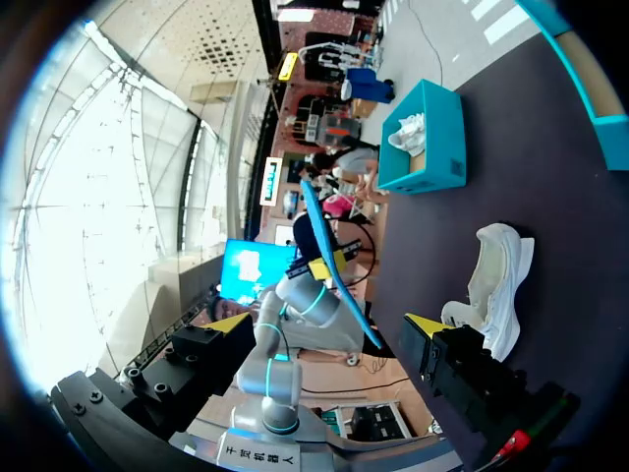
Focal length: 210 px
closest to cam between point [298, 156] and point [480, 133]? -> point [480, 133]
how much further is point [380, 104] than point [412, 381] from the cam
[metres] -> 2.94 metres
how far away is point [341, 131] from the camera in this shot
[metres] -> 4.69 metres
i need the depth for point [347, 211]
[metres] -> 3.60 metres
